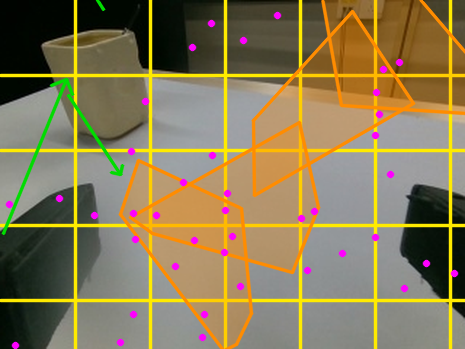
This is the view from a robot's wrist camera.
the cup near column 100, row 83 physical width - 10 cm
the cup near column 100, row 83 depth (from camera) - 33 cm
